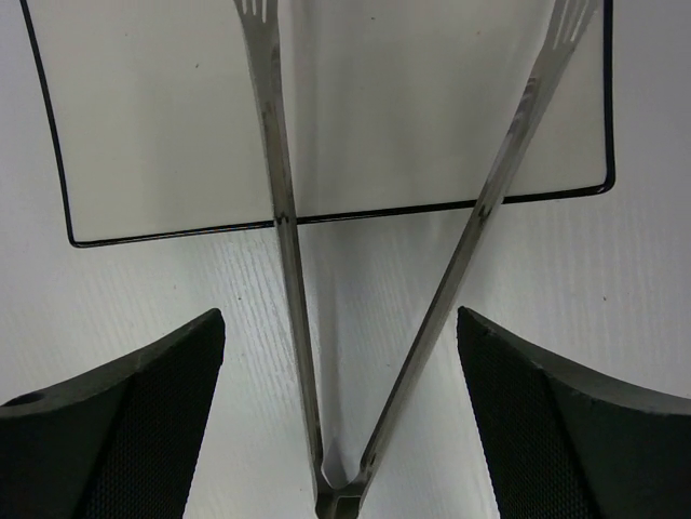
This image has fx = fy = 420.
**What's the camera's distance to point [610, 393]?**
7.6cm.

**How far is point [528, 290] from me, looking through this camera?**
18.2cm.

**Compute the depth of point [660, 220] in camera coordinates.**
17.0cm.

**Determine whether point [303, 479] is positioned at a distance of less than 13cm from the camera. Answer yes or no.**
No.

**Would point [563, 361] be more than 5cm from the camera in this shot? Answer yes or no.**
Yes.

